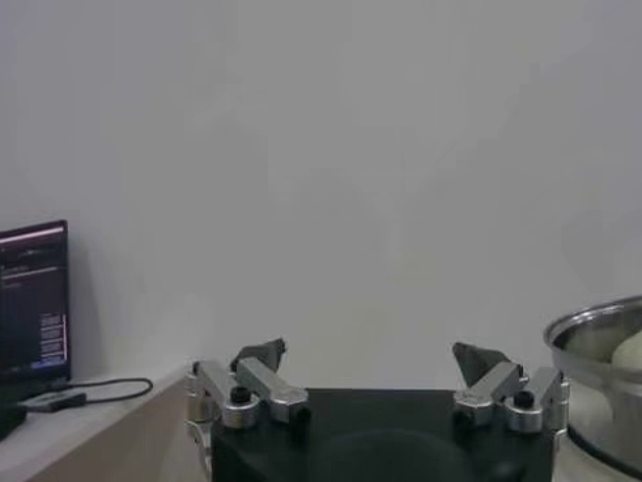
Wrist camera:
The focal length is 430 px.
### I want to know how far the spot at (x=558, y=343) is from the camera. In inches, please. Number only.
15

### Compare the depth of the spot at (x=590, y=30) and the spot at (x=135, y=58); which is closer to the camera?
spot at (x=590, y=30)

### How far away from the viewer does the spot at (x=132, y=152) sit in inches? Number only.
29

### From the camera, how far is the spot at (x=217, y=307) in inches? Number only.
28

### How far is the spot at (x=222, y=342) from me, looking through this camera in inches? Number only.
27

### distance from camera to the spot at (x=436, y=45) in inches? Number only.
26

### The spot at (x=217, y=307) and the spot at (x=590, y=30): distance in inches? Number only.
28

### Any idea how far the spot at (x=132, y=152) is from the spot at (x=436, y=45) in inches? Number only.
20

